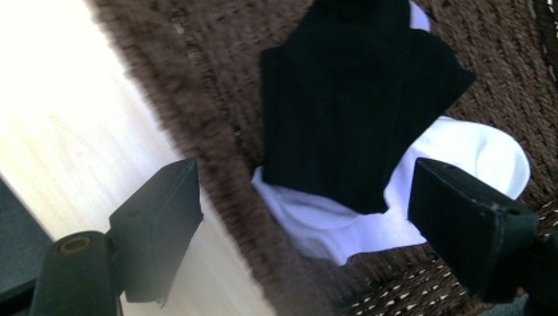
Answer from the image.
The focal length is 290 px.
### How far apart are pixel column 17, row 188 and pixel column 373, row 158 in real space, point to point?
Approx. 29.9 centimeters

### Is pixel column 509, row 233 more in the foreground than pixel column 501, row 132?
Yes

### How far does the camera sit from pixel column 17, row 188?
Approx. 25.0 centimeters

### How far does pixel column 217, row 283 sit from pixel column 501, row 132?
Approx. 27.6 centimeters

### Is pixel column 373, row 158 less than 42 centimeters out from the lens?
Yes

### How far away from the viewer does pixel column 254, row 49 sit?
Approx. 21.7 centimeters

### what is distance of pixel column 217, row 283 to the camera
Approx. 27.2 centimeters

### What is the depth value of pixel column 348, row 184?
Approx. 19.5 centimeters

